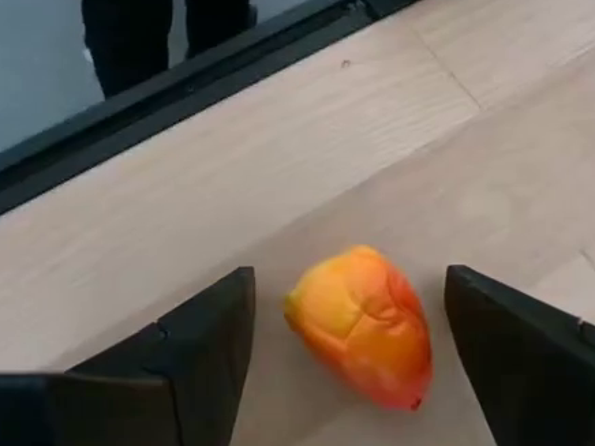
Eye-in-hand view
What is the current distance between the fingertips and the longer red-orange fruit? 2.4 cm
